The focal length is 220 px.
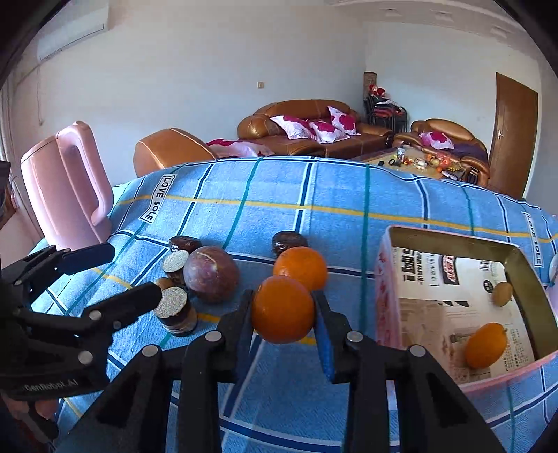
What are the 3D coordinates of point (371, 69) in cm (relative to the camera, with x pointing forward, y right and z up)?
(289.2, 175.0, 330.9)

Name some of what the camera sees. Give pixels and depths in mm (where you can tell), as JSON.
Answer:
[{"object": "open pink box", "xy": [453, 239], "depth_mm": 170}, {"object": "small tan fruit", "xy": [502, 293]}]

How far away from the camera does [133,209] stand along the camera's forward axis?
1.029ft

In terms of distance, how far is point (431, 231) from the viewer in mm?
172

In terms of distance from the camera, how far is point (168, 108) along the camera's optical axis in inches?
64.24

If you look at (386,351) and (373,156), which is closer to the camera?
(386,351)

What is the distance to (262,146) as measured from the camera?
1.476m

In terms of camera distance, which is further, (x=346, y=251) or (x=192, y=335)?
(x=346, y=251)

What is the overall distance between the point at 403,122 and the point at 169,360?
417.5 centimetres

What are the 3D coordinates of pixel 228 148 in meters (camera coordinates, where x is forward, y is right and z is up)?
(1.273, -0.342, 0.595)

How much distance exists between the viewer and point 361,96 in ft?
10.454

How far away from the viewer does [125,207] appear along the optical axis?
0.328 metres

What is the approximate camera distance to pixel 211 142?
1589 mm

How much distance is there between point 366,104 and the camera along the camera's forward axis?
119.25 inches

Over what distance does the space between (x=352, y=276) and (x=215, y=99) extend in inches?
96.01

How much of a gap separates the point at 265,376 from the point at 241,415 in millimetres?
34

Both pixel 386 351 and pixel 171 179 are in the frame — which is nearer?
pixel 386 351

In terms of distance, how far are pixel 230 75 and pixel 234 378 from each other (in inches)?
104.39
